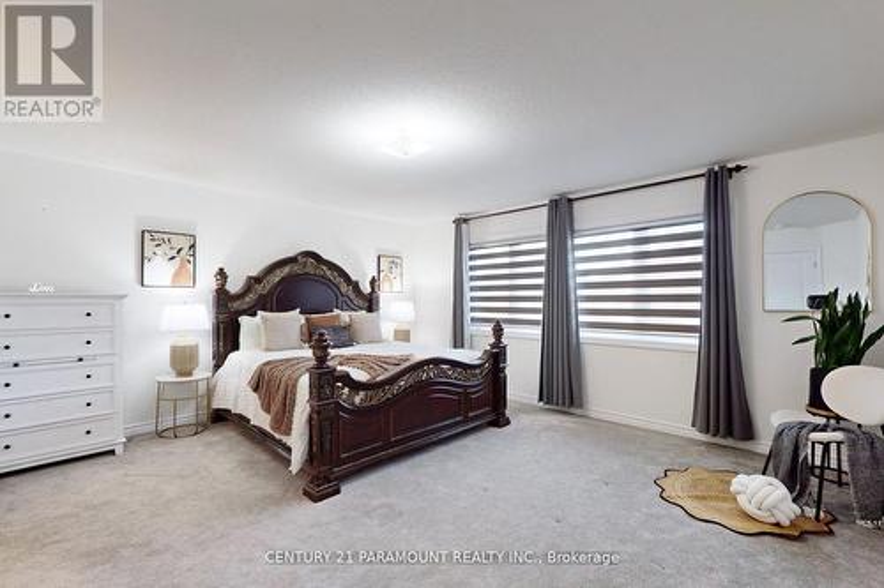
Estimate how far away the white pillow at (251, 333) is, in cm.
419.1
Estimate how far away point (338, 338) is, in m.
4.594
